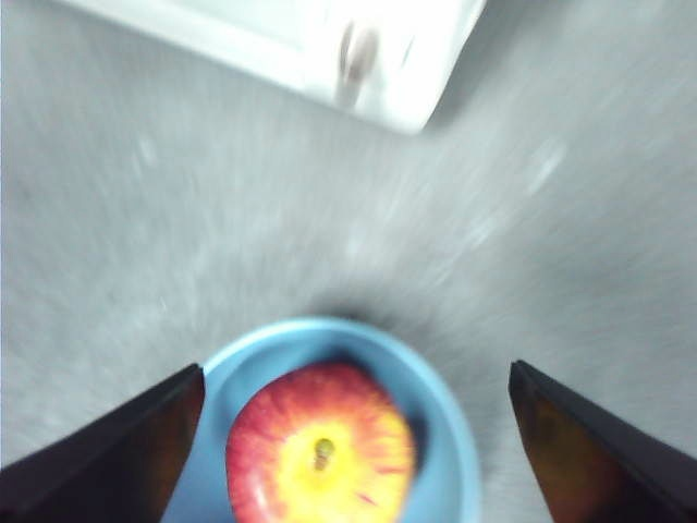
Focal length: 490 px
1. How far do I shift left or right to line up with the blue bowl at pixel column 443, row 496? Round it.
It comes to 3 centimeters right.
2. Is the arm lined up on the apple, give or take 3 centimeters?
No
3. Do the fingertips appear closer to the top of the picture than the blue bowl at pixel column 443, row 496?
Yes.
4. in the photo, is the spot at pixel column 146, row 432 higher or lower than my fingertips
The spot at pixel column 146, row 432 is lower in the photo.
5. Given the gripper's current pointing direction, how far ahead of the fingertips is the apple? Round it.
3 centimeters.
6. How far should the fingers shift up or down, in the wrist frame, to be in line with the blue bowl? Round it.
I'd say 8 centimeters down.
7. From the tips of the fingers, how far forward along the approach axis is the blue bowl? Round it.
4 centimeters more.
